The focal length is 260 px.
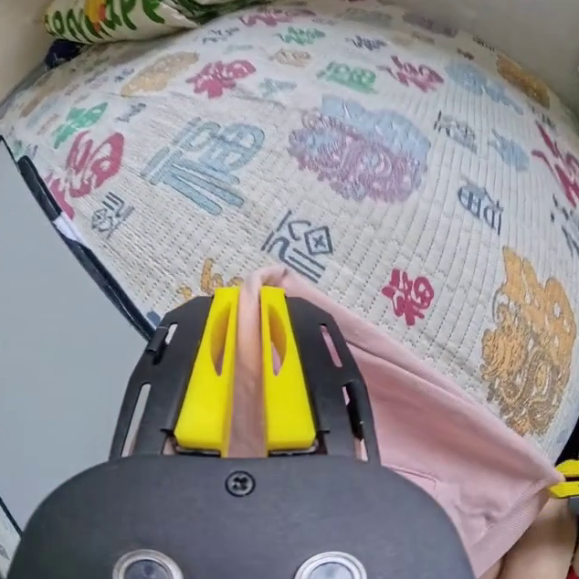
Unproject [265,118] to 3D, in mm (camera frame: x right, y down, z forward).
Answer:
(-29, -263, 344)

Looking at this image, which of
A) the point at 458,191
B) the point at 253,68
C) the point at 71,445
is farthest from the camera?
the point at 253,68

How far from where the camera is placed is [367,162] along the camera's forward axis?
1.017ft

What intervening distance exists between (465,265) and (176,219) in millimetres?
353

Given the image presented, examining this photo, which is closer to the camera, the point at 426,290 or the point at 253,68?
the point at 426,290

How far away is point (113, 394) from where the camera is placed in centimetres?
21.2

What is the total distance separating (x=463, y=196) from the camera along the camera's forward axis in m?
0.29

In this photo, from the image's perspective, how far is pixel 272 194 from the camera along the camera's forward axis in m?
0.30

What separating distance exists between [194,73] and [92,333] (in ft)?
1.79

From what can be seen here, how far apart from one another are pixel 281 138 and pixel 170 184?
171mm

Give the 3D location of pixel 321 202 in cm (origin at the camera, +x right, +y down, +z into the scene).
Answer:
(4.0, -10.2, 29.4)

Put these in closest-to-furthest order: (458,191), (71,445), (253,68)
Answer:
(71,445) → (458,191) → (253,68)

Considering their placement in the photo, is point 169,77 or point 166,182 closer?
point 166,182

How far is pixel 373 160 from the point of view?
0.31 metres

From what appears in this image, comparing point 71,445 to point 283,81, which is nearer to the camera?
point 71,445

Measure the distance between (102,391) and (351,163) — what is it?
0.40 metres

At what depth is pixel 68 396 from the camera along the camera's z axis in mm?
210

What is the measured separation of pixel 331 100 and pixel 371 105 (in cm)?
6.5

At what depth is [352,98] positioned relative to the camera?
0.35 meters

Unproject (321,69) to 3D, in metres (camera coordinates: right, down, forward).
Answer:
(0.076, -0.412, 0.384)

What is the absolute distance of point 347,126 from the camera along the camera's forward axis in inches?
13.07

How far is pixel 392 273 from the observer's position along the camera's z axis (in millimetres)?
264

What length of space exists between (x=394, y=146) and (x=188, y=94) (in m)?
0.38
